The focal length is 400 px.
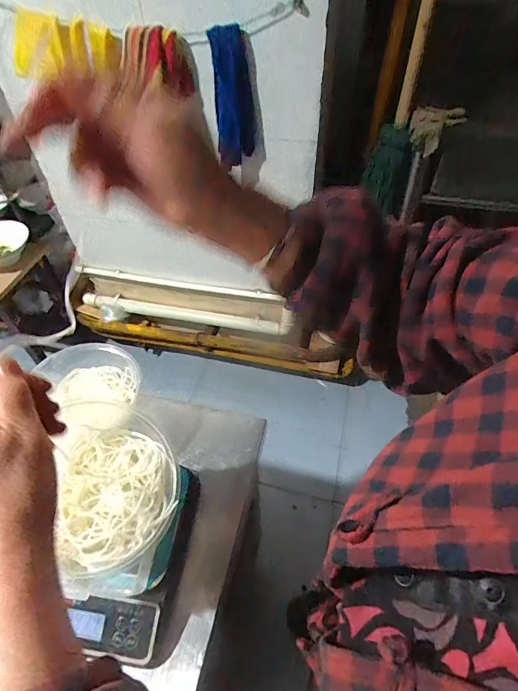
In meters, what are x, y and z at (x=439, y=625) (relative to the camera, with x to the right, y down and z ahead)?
(0.100, 0.155, 0.221)

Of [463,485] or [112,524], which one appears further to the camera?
[112,524]

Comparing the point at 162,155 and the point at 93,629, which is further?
the point at 93,629

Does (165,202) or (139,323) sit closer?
(165,202)

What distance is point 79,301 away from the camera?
1.649 metres

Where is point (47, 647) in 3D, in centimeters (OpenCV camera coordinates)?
(-9.3, 13.2, 17.5)

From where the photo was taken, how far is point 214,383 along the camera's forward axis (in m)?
1.616

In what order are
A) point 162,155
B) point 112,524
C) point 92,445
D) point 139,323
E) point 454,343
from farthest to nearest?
1. point 139,323
2. point 92,445
3. point 112,524
4. point 454,343
5. point 162,155

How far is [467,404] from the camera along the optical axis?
253mm

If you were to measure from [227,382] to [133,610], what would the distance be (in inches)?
46.11

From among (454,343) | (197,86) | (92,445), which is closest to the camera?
(454,343)

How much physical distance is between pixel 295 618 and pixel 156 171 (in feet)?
4.161

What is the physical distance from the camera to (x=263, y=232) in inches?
11.37

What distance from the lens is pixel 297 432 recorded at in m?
1.452

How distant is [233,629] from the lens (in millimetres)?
1085

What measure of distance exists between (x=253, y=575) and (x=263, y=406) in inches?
22.01

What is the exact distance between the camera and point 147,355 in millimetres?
1717

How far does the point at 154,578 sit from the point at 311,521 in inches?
36.57

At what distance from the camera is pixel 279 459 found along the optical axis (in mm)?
1392

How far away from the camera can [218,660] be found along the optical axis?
1023mm

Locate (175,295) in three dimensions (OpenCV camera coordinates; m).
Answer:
(-0.322, -0.193, 1.544)

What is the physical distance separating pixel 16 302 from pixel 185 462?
1396 mm

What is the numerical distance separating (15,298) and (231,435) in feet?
4.614
